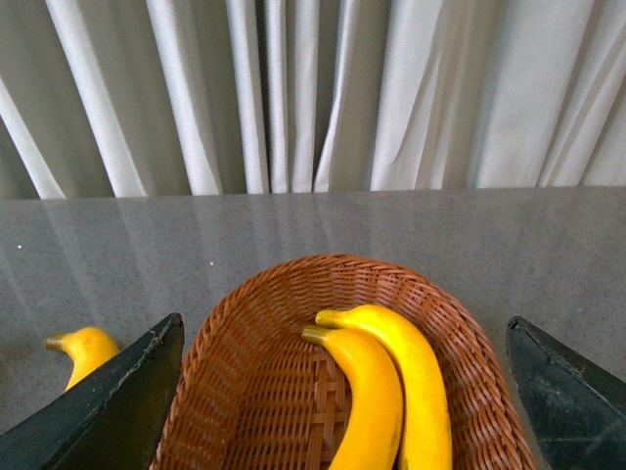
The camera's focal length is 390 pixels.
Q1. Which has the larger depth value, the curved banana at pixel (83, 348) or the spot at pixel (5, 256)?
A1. The farther one is the spot at pixel (5, 256).

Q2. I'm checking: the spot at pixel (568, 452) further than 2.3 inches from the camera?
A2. yep

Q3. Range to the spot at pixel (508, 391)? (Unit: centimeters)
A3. Roughly 27.4 centimeters.

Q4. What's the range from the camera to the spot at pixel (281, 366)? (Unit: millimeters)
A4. Its depth is about 358 millimeters.

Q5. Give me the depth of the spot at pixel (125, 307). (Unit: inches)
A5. The depth is 17.7 inches.

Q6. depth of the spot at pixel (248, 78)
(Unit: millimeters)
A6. Depth: 573 millimeters.

